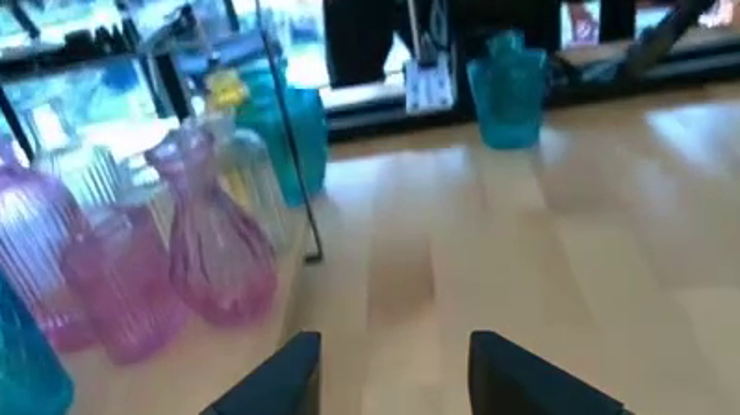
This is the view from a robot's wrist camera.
The depth of the spot at (x=186, y=39) is 224.8 cm.
The spot at (x=429, y=125) appears at a camera distance of 65.6 cm.
Between the spot at (x=156, y=243) and the spot at (x=460, y=304), the one that comes first in depth is the spot at (x=156, y=243).
The spot at (x=429, y=125) and the spot at (x=156, y=243) sit about 39.1 cm from each other.
Ranking the spot at (x=325, y=234) and the spot at (x=581, y=50) by depth, the farther comes out as the spot at (x=581, y=50).
The depth of the spot at (x=553, y=356) is 34.6 cm.
